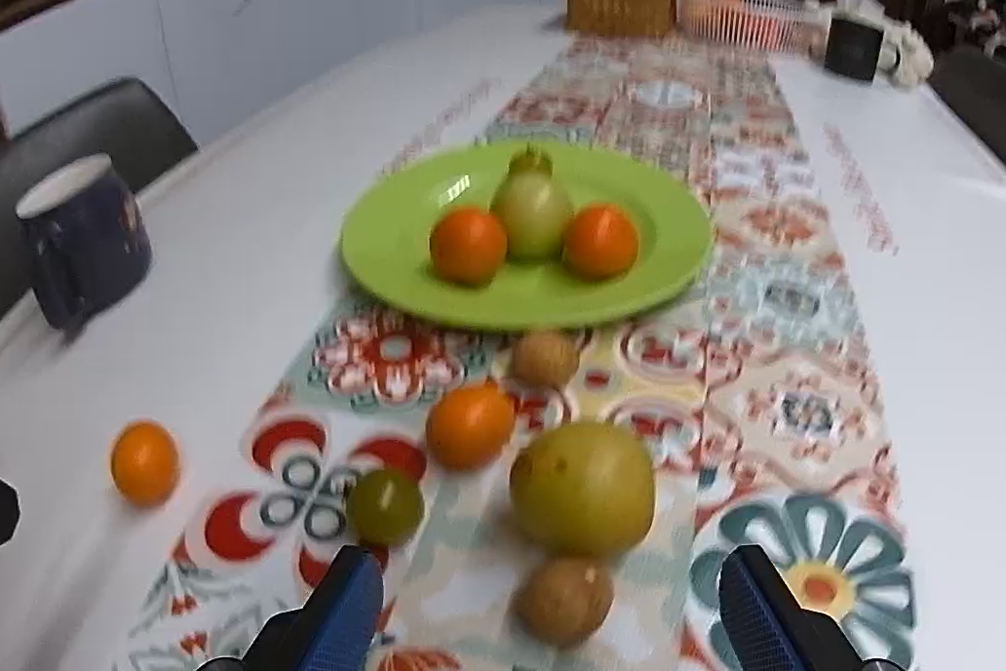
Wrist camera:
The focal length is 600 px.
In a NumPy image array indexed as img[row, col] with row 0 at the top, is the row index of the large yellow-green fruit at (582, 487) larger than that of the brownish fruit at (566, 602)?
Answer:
no
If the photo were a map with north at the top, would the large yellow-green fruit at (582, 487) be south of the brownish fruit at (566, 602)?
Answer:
no
